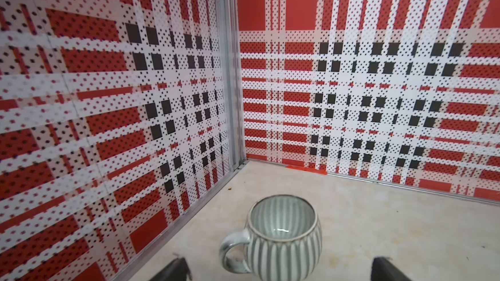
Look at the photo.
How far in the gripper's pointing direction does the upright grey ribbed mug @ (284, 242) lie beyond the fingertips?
roughly 84 mm
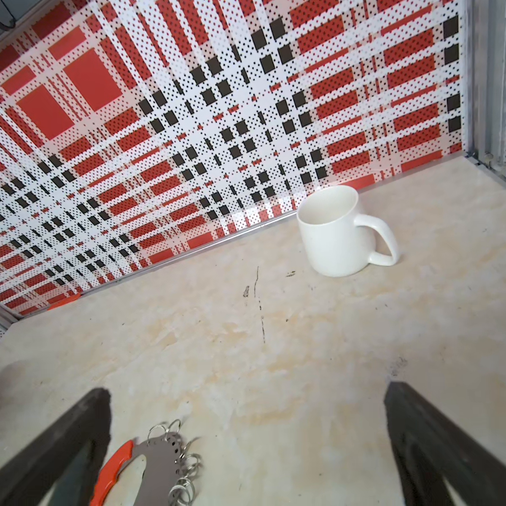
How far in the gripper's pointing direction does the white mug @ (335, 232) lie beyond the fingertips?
roughly 248 mm
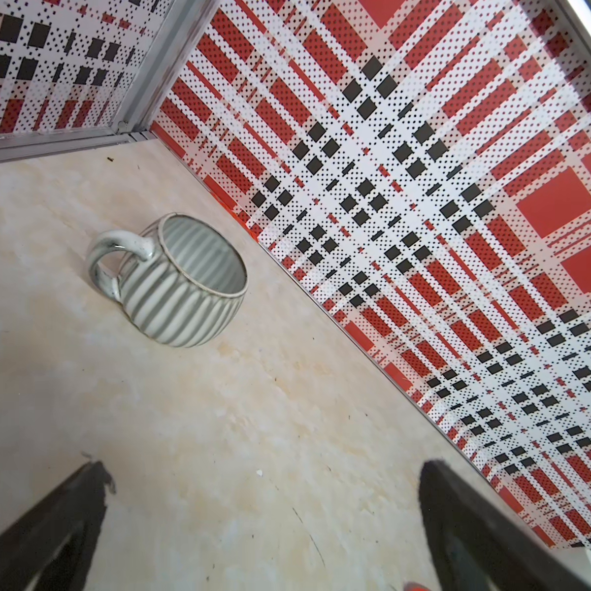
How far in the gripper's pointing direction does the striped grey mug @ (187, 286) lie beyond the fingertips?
roughly 152 mm
